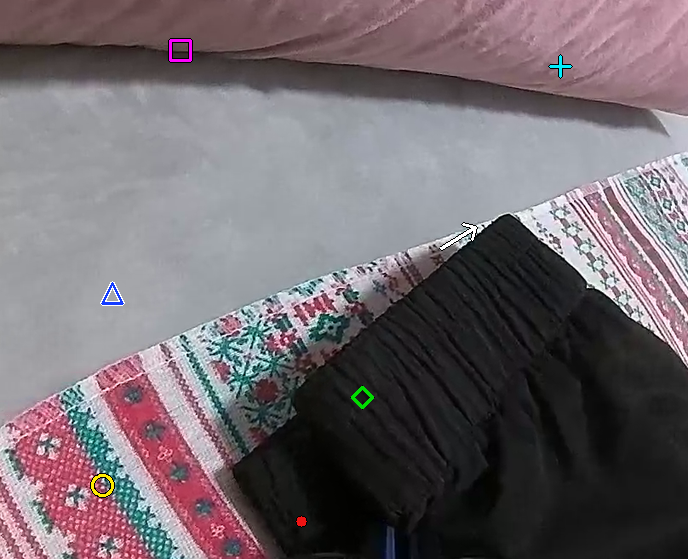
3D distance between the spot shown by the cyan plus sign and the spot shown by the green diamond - 22.8 centimeters
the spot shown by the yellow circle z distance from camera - 14.3 centimeters
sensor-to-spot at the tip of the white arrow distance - 27.2 centimeters
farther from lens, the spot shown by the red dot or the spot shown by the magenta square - the spot shown by the magenta square
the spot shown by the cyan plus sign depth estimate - 29.8 centimeters
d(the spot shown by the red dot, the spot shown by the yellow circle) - 5.2 centimeters
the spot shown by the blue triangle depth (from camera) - 17.2 centimeters
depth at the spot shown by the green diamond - 15.4 centimeters
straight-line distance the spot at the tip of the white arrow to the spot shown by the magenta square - 14.5 centimeters
